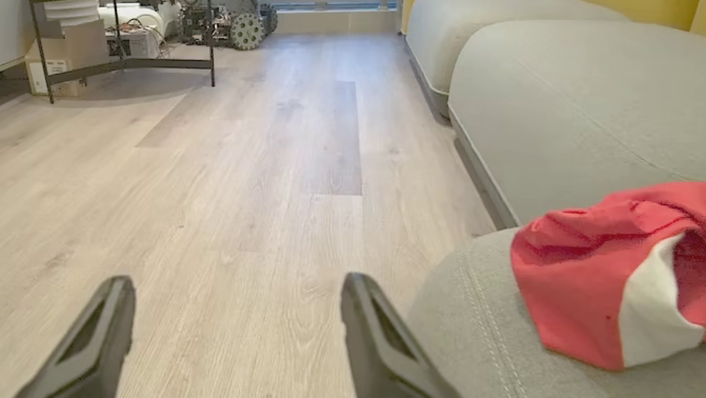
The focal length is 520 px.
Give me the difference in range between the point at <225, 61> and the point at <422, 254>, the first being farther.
Around 1614 millimeters, I think.

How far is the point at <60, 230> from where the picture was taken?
The depth is 1126 millimeters.

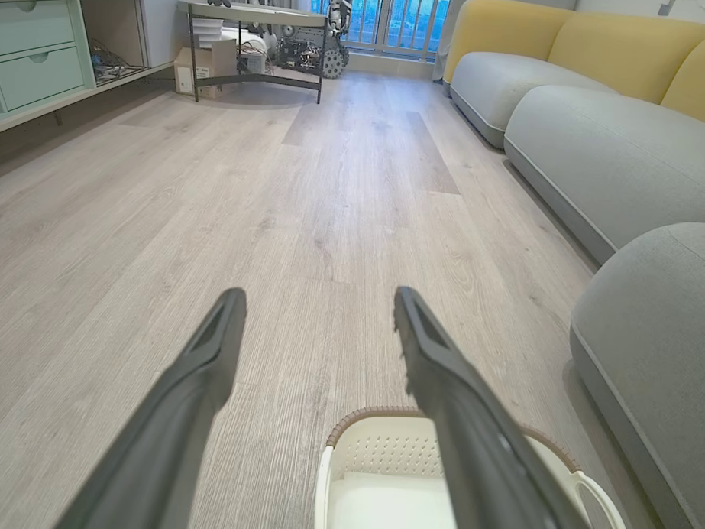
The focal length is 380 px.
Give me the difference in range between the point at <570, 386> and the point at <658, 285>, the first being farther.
Around 197 millimeters, I think.

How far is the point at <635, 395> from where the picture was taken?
The depth is 543 millimeters.

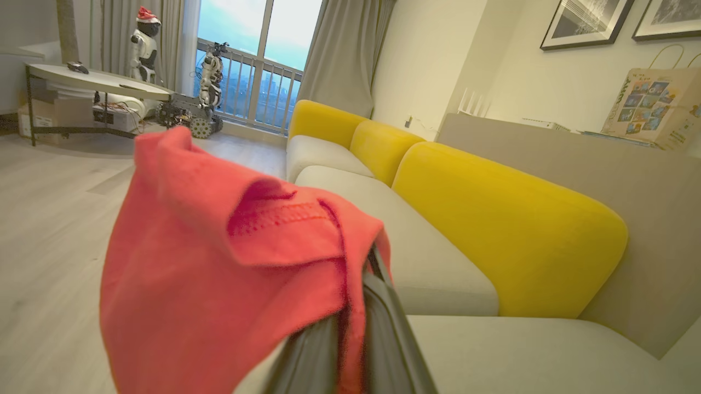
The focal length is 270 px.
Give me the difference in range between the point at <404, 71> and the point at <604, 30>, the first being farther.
Around 1383 millimeters, I think.

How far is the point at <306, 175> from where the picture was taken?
The depth is 1480 millimeters.

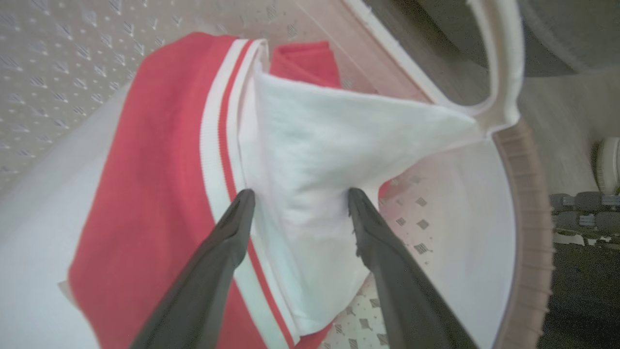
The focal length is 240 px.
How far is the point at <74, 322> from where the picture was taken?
The depth is 125 millimeters.

